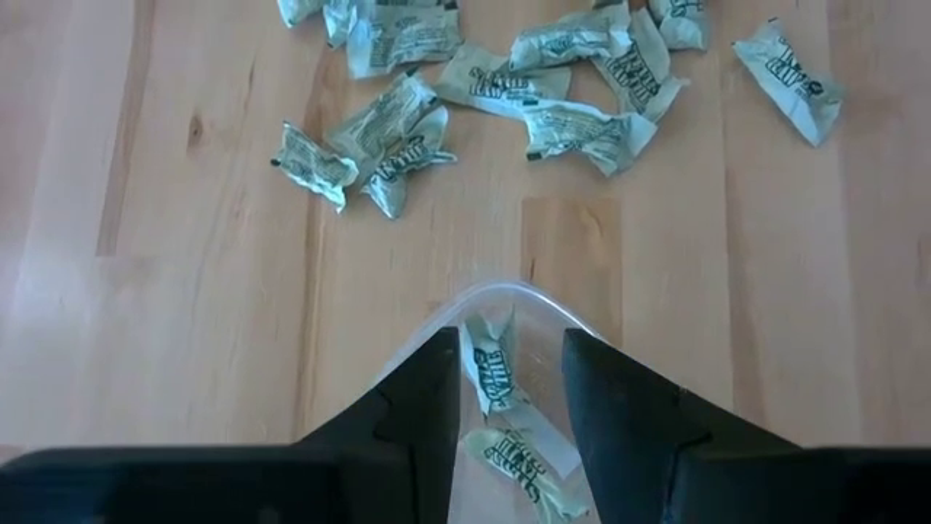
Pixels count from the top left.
* **the green-and-white Stevia packet near 322,172 above/below tool axis (wrist cam):** up by 0.9 inches
* **delta to the small pale packet near 568,125 (gripper frame):** right by 1.3 inches; up by 1.7 inches; forward by 4.5 inches
* **forward gripper travel left to the green-and-white Stevia packet near 322,172:** 4.8 inches
* **the green-and-white Stevia packet near 322,172 left-right offset from the jaws:** left by 3.1 inches
